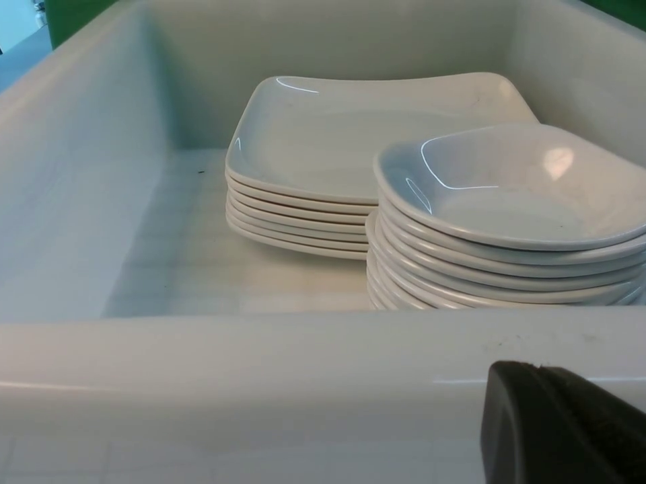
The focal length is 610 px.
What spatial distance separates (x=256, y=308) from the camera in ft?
1.265

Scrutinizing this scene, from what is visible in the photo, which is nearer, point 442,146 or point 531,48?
point 442,146

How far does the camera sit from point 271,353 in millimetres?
147

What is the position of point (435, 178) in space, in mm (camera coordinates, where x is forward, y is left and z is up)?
(325, -60, 34)

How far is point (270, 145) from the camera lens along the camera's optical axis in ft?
1.542

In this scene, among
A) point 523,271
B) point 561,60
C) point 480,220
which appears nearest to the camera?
point 523,271

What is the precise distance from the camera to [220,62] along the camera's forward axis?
22.38 inches

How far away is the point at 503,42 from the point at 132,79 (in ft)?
1.098

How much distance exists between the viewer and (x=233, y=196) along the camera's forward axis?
403mm

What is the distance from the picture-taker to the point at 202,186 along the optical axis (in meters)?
0.533

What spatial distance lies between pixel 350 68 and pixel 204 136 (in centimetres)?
15.8

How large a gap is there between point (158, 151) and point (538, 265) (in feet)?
1.285

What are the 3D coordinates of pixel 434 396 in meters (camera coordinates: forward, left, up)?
(0.142, -0.026, -0.036)

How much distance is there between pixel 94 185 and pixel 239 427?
29.4cm

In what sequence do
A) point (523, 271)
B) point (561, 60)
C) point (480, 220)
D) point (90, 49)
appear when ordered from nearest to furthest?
point (523, 271) → point (480, 220) → point (90, 49) → point (561, 60)

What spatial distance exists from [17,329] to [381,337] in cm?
9.0

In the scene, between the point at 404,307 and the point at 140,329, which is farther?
the point at 404,307

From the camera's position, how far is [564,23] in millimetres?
494

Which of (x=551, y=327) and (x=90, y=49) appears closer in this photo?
(x=551, y=327)

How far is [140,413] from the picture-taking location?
0.444 ft

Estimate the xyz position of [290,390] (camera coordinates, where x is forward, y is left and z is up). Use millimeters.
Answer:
(139, 8, -34)

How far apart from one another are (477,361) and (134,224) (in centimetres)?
36.7

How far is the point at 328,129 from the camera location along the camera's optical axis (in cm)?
50.5
